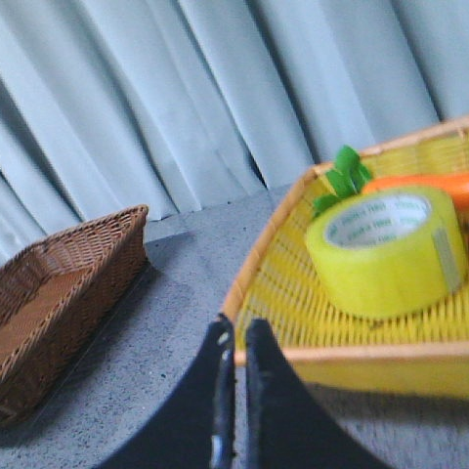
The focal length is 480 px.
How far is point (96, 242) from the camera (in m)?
0.687
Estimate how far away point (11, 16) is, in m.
0.670
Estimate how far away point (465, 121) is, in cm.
42.9
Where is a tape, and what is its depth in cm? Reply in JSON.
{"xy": [387, 248], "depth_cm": 32.6}
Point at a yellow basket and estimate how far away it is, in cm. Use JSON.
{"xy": [437, 351], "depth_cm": 21.5}
